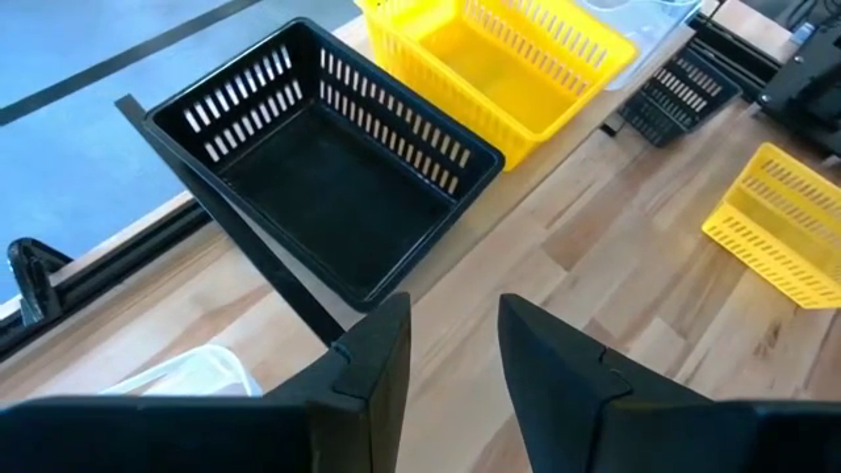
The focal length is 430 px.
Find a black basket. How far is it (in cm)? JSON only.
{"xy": [687, 91], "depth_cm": 52.1}
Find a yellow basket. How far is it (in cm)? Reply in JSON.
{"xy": [775, 218], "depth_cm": 47.7}
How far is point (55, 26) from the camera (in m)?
1.650
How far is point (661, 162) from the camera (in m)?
0.499
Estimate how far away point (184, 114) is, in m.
0.234
